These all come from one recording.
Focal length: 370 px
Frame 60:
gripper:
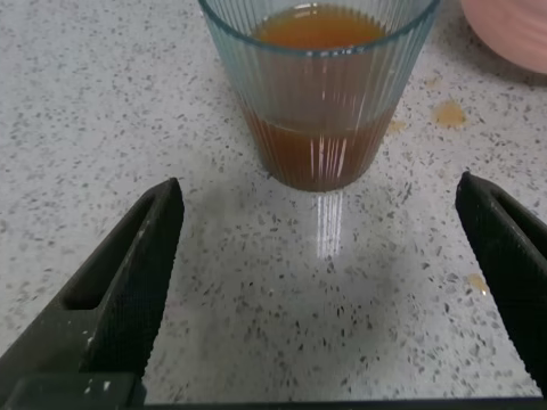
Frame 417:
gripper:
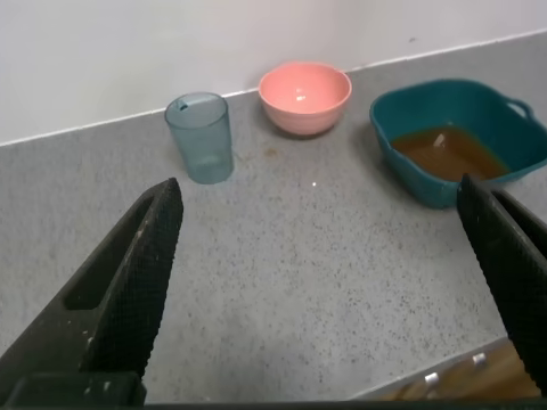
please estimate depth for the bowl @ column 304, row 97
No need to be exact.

0.64 m.

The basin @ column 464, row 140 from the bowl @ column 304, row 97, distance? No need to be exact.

0.27 m.

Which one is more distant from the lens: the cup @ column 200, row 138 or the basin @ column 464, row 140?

The basin.

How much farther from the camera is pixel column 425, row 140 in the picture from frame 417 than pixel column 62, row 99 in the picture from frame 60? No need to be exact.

0.32 m.

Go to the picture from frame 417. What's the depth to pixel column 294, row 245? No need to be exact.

0.47 m.

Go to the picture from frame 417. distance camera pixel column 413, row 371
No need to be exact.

0.36 m.

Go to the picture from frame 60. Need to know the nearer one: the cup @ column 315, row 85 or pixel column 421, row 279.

The cup @ column 315, row 85.

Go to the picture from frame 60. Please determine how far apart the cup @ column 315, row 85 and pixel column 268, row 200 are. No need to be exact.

0.10 m.

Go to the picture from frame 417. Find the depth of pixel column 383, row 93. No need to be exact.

0.69 m.

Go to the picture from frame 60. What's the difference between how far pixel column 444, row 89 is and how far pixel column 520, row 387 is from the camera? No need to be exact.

0.07 m.

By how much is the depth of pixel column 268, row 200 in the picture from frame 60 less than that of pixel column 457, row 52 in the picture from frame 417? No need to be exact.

0.57 m.

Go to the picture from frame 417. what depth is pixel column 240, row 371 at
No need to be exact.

0.38 m.

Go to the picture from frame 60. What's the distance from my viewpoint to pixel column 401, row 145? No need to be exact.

0.21 m.

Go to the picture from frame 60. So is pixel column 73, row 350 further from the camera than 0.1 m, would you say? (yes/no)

No.

